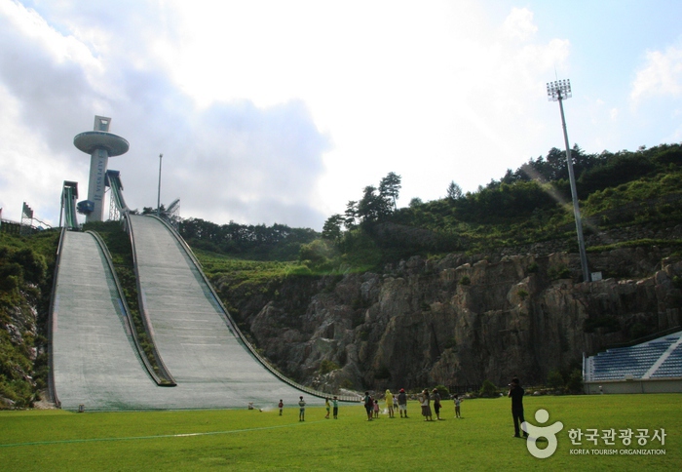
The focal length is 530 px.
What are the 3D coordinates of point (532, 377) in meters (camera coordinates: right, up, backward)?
(12.94, -9.58, -35.50)

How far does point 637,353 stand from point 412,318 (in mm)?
15112

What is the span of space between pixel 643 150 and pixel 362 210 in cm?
4200

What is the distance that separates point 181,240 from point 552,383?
46.8 m

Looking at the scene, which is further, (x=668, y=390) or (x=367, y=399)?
(x=668, y=390)

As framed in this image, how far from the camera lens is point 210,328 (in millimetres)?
43062

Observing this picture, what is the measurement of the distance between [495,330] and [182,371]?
71.3ft

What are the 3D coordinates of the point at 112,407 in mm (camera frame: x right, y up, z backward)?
(-11631, -8705, -26734)

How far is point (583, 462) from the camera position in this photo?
8477mm

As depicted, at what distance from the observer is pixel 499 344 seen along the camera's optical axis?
3694 cm

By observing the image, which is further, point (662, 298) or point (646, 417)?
point (662, 298)

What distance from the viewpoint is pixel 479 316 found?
38.4m

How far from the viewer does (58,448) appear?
12.4m

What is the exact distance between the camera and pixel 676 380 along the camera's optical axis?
29.2 m

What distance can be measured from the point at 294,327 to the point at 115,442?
109 ft

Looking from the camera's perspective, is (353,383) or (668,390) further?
(353,383)

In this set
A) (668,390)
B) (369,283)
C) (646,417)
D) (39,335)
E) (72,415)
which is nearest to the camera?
(646,417)

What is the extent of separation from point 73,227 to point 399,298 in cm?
5570

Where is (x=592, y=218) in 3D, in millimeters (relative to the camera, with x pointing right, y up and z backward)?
(23679, 1603, -49375)

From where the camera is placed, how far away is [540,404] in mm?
21875

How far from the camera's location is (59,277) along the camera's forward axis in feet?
153

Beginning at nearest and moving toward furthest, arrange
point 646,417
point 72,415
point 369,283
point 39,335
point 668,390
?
point 646,417
point 72,415
point 668,390
point 39,335
point 369,283

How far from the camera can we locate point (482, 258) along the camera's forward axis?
45.1 meters
